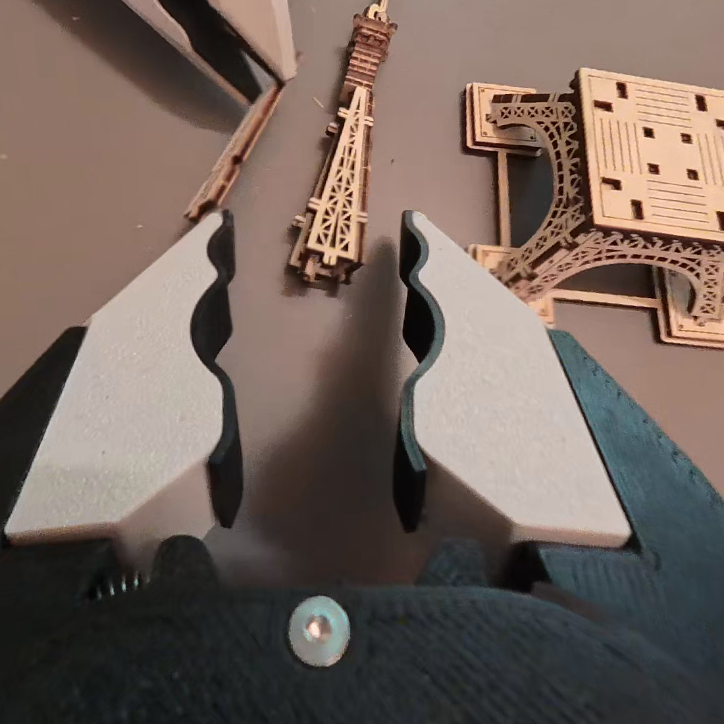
- Which is farther away in this picture, the point at (683, 642) or the point at (497, 235)?
Options: the point at (683, 642) | the point at (497, 235)
- the point at (497, 235)
- From the camera, how far is the point at (488, 322)?
Options: 209 millimeters | 96 millimeters | 454 millimeters
- 96 millimeters
- Please determine how far apart the point at (488, 322) and the point at (497, 235) are.
Options: 83 millimeters | 45 millimeters
- 83 millimeters
- Range to the point at (168, 6)?
Options: 181 millimeters | 127 millimeters
- 127 millimeters
- Is the point at (646, 272) in excess of 100 millimeters from the lens?
Options: No | Yes
- Yes
